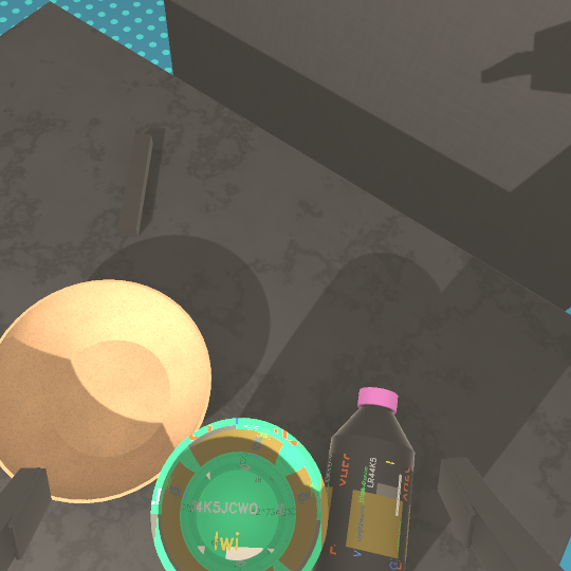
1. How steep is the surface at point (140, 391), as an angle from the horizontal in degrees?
0
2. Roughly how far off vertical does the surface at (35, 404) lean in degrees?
46
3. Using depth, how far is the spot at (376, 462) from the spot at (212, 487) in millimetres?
130
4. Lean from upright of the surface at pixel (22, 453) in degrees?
35
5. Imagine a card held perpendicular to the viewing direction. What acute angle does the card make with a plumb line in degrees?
64
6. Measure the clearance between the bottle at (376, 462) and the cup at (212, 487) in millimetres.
15
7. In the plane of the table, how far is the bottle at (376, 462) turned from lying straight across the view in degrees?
79
